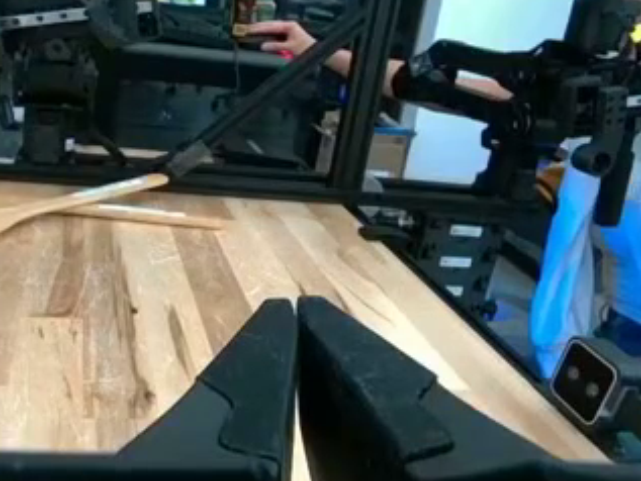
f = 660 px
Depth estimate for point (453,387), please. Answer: 18.8 inches
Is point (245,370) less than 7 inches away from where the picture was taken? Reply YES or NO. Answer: YES
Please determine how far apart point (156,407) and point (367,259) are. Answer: 13.2 inches
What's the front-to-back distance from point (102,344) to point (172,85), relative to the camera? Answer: 29.5 inches
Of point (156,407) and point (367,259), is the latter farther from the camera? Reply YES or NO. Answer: YES
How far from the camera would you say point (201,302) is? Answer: 20.4 inches
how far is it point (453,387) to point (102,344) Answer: 9.6 inches
